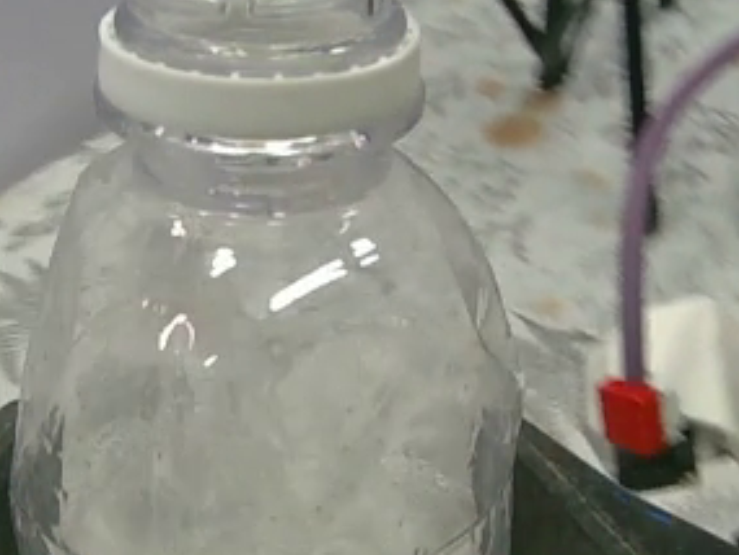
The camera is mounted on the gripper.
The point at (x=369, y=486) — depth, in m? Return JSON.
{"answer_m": 0.092}

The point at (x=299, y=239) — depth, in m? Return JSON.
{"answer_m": 0.085}

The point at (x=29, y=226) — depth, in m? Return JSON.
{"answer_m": 0.646}

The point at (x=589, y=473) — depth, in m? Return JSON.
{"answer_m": 0.118}

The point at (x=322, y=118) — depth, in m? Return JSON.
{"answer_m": 0.079}

